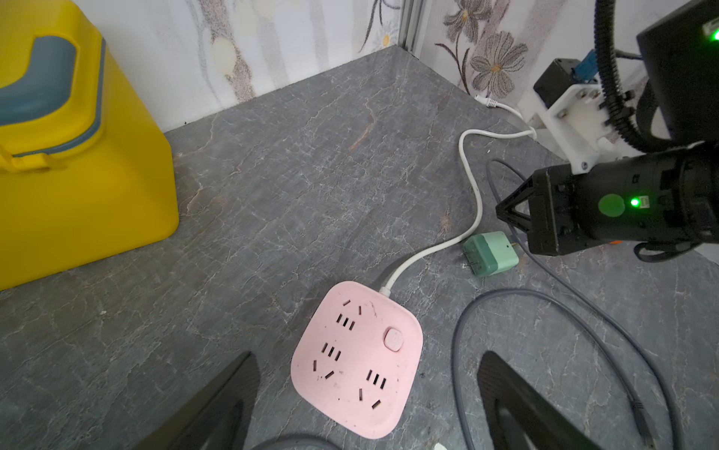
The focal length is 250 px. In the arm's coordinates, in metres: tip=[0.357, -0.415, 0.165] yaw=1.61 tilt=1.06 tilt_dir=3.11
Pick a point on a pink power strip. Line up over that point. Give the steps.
Pink power strip: pixel (355, 360)
Where the gripper would land: (347, 383)
Gap right in the image ≈ 0.006 m
Gap up in the image ≈ 0.016 m
Image right, in the arm's axes = (cos(yaw), sin(yaw)) = (cos(1.61), sin(1.61)) = (-0.039, 0.999)
Image up, in the arm's axes = (-sin(yaw), cos(yaw)) = (-0.999, -0.039)
Move = gap right * image right + gap up * image up = 0.006 * (-0.039, 0.999) + 0.016 * (-0.999, -0.039) = (-0.016, 0.005) m
Goal = tip + move = (0.357, -0.415) + (-0.016, 0.005) = (0.341, -0.410) m
Distance to move = sqrt((-0.016)^2 + 0.005^2) = 0.017 m
Already lined up (within 0.02 m)? 0.017 < 0.02, so yes
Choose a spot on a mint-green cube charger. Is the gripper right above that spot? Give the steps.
Mint-green cube charger: pixel (490, 254)
Where the gripper would land: (347, 383)
Gap right in the image ≈ 0.147 m
Gap up in the image ≈ 0.110 m
Image right, in the arm's axes = (cos(yaw), sin(yaw)) = (cos(1.61), sin(1.61)) = (-0.039, 0.999)
Image up, in the arm's axes = (-sin(yaw), cos(yaw)) = (-0.999, -0.039)
Move = gap right * image right + gap up * image up = 0.147 * (-0.039, 0.999) + 0.110 * (-0.999, -0.039) = (-0.116, 0.143) m
Goal = tip + move = (0.357, -0.415) + (-0.116, 0.143) = (0.241, -0.272) m
Distance to move = sqrt((-0.116)^2 + 0.143^2) = 0.184 m
Lined up (within 0.02 m)? 0.184 >= 0.02, so no
